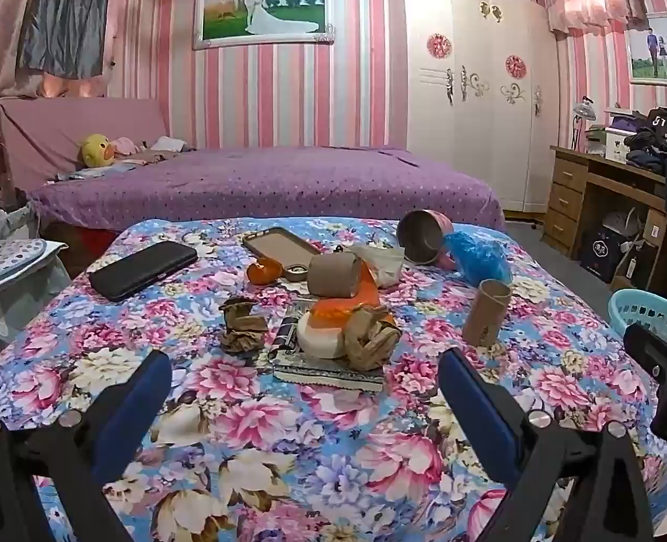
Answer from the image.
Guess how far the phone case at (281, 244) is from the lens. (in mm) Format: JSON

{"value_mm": 497}

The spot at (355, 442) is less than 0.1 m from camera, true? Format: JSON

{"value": false}

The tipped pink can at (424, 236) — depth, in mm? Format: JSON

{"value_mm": 476}

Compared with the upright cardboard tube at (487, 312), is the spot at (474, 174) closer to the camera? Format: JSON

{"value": false}

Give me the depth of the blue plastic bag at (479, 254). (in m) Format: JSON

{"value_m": 0.381}

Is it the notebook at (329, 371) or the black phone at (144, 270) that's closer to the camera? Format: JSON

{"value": "notebook"}

